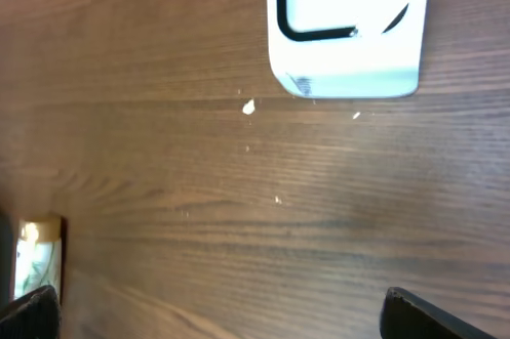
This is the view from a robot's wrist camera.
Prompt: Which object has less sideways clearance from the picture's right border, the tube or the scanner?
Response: The scanner

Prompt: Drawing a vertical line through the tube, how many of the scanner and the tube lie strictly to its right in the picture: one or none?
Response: One

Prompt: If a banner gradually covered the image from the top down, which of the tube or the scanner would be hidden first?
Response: The scanner

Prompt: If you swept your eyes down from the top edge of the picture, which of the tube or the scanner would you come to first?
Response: The scanner

